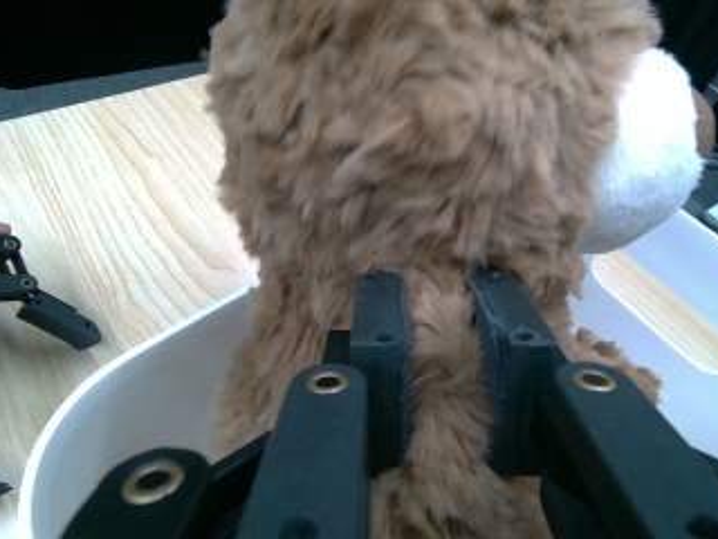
Q1. depth from camera for point (355, 209)
A1. ~0.084 metres

Q2. Tell me how far into the scene point (660, 272) sits, measured from the camera.
A2. ~0.224 metres

Q3. Which is at less depth: point (665, 477) or point (418, 207)?
A3. point (665, 477)

Q4. I'm wondering how far point (355, 209) is from point (660, 272).
A4. ~0.202 metres

Q5. In this picture, how far from the camera is point (474, 299)?
A5. ~0.085 metres

